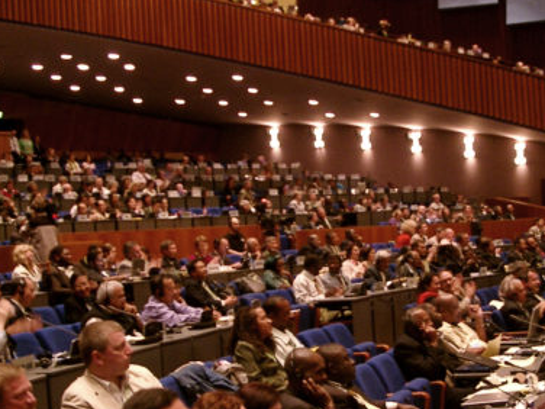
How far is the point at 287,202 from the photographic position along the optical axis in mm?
17637

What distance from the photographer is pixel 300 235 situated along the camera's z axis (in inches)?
597

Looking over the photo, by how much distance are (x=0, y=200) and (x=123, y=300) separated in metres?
6.85

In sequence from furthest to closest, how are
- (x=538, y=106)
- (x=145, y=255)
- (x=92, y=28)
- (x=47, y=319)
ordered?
(x=538, y=106) → (x=92, y=28) → (x=145, y=255) → (x=47, y=319)

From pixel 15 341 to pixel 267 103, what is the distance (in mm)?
16366

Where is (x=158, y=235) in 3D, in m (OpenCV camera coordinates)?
(-1.68, 0.47, 14.04)

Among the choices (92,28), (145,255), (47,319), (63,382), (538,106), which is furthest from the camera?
(538,106)

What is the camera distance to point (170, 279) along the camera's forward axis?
25.5 ft

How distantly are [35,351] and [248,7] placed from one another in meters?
13.0

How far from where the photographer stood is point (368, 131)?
2329 centimetres

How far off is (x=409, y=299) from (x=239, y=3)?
949 centimetres

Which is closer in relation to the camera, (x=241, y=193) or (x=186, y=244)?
(x=186, y=244)

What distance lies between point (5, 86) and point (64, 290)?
49.1 feet

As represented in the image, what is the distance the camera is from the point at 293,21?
60.3 feet

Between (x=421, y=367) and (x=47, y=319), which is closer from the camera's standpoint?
(x=421, y=367)

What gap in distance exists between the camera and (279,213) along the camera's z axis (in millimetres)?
15931

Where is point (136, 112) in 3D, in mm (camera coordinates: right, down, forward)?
(-3463, -2350, 24612)

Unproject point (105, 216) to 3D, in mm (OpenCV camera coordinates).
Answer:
(-2385, 187, 13614)

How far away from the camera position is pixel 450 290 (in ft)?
27.0

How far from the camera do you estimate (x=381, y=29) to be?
65.2 ft

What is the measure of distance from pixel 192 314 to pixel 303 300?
1.83 meters

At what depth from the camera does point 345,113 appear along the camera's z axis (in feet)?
72.2

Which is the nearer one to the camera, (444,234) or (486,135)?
(444,234)
